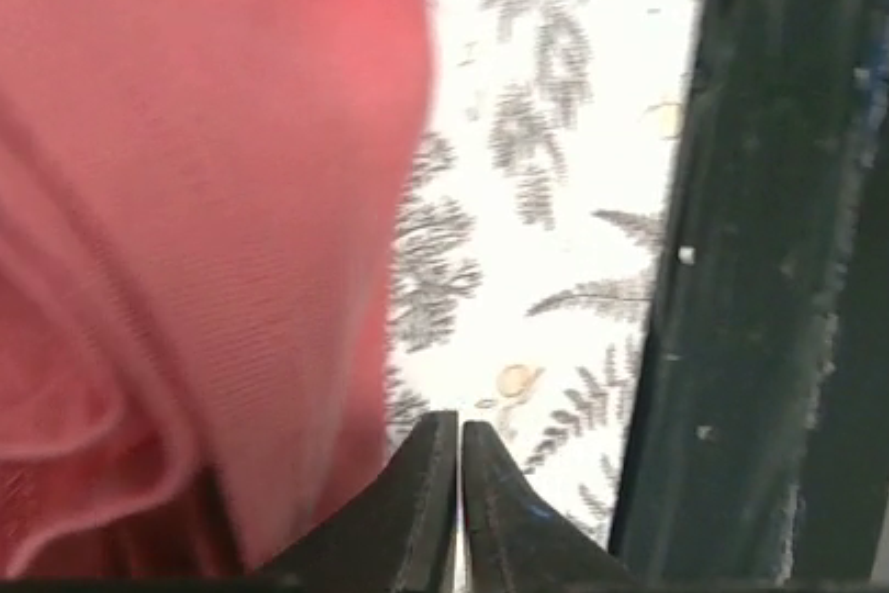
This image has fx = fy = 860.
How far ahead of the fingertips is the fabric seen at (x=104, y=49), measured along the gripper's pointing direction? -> Around 21 mm.
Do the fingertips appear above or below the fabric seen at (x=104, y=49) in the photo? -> Below.
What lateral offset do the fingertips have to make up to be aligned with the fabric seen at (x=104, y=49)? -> 48 mm left.
